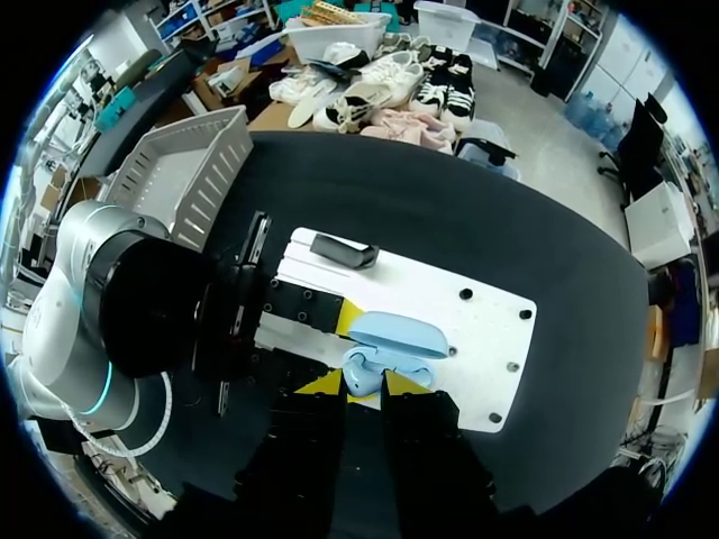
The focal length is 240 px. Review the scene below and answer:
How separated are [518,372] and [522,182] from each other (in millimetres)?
1410

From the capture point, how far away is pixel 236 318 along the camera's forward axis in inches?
4.79

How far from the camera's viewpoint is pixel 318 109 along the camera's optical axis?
1.863ft

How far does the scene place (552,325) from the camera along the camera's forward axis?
22.7 cm

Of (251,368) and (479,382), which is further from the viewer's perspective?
(479,382)

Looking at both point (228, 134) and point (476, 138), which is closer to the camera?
point (228, 134)

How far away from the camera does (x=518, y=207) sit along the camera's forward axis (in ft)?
0.86

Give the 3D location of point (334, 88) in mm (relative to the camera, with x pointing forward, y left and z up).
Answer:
(586, 100, 642)

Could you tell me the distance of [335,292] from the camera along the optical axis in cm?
24.3

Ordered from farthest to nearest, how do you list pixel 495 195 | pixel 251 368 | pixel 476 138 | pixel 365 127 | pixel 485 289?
pixel 476 138
pixel 365 127
pixel 495 195
pixel 485 289
pixel 251 368

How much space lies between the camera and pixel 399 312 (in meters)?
0.23

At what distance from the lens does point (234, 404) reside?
0.23 metres

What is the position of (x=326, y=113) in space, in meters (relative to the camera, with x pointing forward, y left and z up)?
(0.539, 0.107, 0.472)

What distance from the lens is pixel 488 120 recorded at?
4.124 feet

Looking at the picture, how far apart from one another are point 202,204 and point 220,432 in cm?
29.9

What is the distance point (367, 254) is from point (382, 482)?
26.1 cm

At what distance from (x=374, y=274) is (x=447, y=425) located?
0.19 m

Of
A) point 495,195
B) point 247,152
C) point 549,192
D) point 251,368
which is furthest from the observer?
point 549,192

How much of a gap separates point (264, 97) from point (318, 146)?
1.43m

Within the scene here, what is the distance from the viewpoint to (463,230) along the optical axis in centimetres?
25.8

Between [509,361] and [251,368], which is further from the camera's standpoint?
[509,361]

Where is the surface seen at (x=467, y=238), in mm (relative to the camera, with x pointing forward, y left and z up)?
(256, -121, 51)

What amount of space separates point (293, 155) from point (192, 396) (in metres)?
0.37
